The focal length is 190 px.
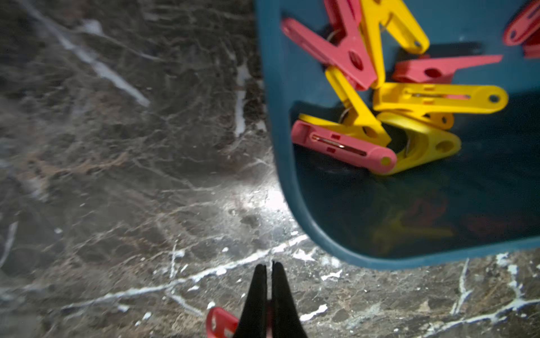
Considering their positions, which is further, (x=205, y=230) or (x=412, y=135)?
(x=205, y=230)

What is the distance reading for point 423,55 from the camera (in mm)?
110

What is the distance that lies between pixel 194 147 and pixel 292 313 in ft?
0.32

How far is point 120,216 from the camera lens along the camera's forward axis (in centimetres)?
13.1

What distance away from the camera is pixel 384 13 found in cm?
9.4

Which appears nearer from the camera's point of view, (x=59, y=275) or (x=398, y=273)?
(x=59, y=275)

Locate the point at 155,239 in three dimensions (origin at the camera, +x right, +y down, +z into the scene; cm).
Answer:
(-8.1, 5.2, 13.9)

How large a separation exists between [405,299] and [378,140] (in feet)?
0.54

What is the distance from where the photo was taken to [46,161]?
4.58 inches

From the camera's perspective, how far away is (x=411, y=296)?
18.0 cm

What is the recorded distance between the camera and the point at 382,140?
0.11 meters

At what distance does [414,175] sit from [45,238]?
25.2cm

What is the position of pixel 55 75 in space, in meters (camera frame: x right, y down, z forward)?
(-0.115, -0.045, 0.103)

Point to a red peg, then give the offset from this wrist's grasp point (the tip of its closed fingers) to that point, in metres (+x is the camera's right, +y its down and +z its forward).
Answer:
(217, 321), offset (-0.019, 0.007, -0.021)

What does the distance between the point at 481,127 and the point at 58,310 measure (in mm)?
339

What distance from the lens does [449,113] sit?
117 millimetres

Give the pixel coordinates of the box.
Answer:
(275, 88)

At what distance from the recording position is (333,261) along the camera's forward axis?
0.16m

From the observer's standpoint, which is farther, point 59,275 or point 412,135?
point 59,275
